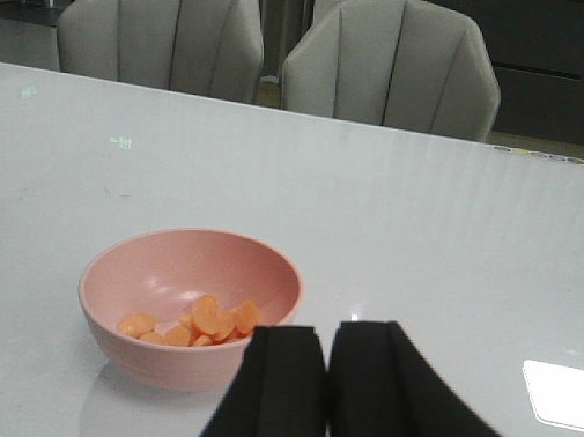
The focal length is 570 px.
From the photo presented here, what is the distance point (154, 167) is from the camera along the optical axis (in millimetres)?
663

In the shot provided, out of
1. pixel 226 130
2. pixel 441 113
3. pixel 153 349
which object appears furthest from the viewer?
pixel 441 113

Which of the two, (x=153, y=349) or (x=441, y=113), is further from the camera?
(x=441, y=113)

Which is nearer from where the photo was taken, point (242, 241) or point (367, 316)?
point (242, 241)

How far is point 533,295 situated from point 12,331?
42.0 centimetres

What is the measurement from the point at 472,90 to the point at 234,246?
3.214ft

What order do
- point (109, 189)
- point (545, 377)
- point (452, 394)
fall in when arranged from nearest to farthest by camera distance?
point (452, 394), point (545, 377), point (109, 189)

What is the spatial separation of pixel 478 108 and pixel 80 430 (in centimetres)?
110.8

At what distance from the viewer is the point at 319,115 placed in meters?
1.33

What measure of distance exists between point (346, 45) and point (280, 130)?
570 mm

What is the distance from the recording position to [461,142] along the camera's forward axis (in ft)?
2.95

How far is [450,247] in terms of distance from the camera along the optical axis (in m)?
0.57

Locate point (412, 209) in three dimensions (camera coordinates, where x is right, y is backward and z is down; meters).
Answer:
(0.137, -0.642, -0.010)

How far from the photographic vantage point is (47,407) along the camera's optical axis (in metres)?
0.33

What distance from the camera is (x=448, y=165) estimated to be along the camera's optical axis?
78.9 cm

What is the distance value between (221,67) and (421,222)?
0.89 meters

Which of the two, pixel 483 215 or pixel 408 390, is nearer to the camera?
pixel 408 390

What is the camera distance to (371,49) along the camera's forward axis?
4.387 ft

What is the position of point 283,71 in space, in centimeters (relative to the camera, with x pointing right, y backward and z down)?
(-1.8, -127.9, -33.1)

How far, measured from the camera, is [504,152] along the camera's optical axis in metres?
0.88

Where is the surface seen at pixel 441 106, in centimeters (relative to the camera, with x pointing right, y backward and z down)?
(34.5, -130.3, -25.8)

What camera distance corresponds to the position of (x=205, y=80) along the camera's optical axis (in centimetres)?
141.4

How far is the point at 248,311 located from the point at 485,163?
1.774 feet
